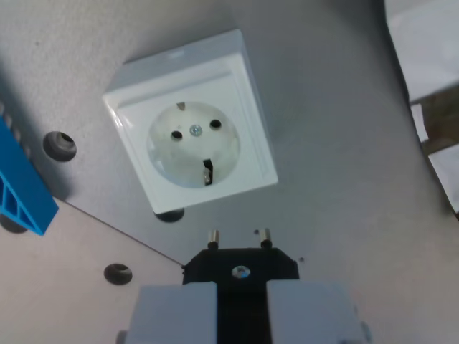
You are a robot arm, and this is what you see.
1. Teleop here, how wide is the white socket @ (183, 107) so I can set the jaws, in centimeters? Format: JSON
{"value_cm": 5.9}
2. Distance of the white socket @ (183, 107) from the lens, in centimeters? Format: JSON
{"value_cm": 17.9}
